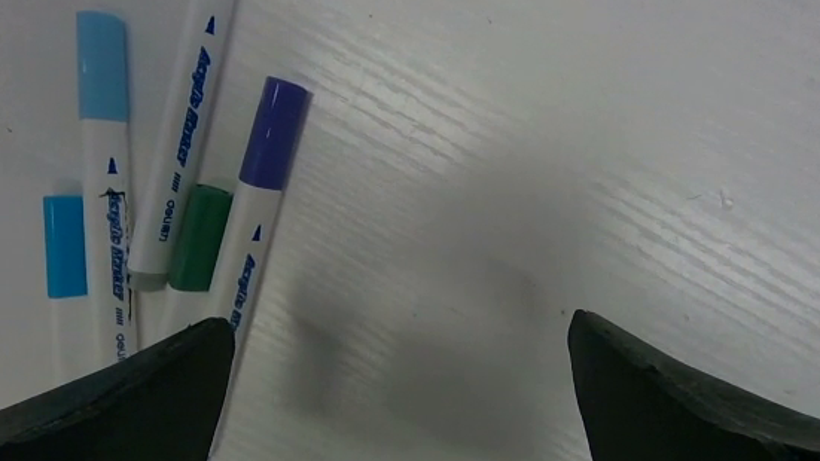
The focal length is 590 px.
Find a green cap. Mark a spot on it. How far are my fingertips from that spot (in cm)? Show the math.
Where the fingertips would meet: at (398, 328), depth: about 14.9 cm
Green cap: at (210, 204), depth: about 16.7 cm
Ahead = object depth - fingertip depth = 16.7 - 14.9 = 1.8 cm
Right of the fingertips: about -5.4 cm
Down from the fingertips: about -3.3 cm
Straight-line distance = sqrt(ahead^2 + right^2 + down^2) = sqrt(1.8^2 + (-5.4)^2 + (-3.3)^2) = 6.6 cm
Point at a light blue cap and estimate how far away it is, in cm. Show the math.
Pixel: (64, 234)
Opposite edges: (62, 195), (67, 296)
Span in the image = sqrt((67 - 62)^2 + (296 - 195)^2) = 101 px
True span: about 3.0 cm
Distance = focal length * true span / span in the image = 590 * 3.0 / 101 = 17.5 cm
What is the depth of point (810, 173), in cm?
15.8
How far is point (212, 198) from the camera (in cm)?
16.7
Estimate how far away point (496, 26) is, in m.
0.161
